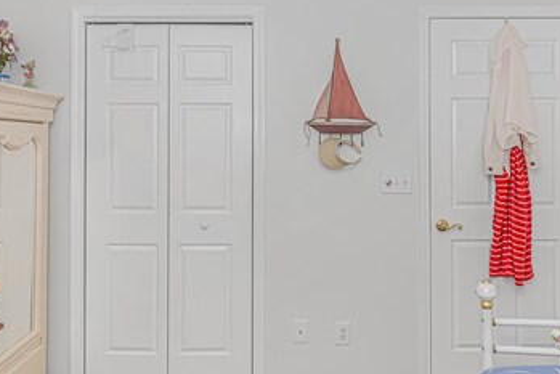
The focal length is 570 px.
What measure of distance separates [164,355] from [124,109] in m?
1.37

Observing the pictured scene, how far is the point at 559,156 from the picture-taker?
3.17 m

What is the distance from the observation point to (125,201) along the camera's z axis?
3.17 meters

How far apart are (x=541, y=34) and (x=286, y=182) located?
160cm

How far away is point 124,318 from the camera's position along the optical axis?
3226 millimetres

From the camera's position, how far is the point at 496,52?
3.07 metres

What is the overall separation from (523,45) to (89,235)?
2.58 m

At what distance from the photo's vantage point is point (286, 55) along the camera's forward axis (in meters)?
3.07

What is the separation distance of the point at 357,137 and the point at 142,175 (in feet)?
3.93

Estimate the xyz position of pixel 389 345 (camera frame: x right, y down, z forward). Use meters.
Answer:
(0.58, 0.85, 3.22)

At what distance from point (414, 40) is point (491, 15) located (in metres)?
0.44

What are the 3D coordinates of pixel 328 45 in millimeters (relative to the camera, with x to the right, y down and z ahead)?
(261, -769, 3066)

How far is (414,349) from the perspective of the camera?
10.6ft

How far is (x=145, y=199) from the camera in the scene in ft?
10.4

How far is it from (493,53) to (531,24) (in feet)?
0.87

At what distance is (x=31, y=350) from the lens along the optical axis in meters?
2.88

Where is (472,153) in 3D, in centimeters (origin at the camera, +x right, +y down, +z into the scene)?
(105, -19, 317)

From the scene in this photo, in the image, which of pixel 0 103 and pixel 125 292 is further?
pixel 125 292

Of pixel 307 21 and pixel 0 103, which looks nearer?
pixel 0 103

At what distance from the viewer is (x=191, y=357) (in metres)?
3.25
